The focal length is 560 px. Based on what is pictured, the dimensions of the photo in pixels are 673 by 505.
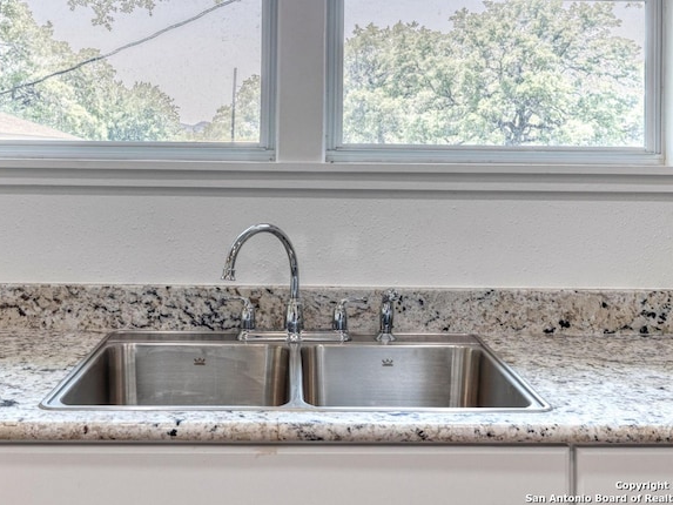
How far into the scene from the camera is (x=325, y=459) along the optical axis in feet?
2.60

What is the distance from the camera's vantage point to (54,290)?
138 cm

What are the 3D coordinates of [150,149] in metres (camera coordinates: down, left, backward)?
(-0.28, 0.50, -1.50)

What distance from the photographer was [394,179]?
1414mm

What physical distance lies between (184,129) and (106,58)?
0.28m

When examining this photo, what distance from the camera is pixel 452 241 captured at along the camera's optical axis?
1.44 m

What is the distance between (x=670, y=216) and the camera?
1.45 metres

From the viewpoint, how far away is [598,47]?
5.05 feet

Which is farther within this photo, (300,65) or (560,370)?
(300,65)

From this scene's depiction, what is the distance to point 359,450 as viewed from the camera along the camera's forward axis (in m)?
0.79

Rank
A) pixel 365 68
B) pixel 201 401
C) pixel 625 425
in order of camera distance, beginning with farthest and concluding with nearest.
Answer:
pixel 365 68, pixel 201 401, pixel 625 425

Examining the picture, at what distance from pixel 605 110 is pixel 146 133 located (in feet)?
4.09

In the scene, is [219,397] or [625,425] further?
[219,397]

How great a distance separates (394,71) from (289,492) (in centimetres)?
113

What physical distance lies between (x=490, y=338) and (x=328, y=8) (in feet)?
3.15

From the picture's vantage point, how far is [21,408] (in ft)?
2.70

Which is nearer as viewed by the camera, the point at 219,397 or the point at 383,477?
the point at 383,477

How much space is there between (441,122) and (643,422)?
0.95m

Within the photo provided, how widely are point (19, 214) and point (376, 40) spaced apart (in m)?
1.04

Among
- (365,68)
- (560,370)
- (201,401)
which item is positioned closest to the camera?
(560,370)

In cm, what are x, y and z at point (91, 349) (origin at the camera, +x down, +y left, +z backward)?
(21, 53, -121)

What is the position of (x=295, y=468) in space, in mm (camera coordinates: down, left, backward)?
(304, 58, -791)

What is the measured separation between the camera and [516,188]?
1.42m
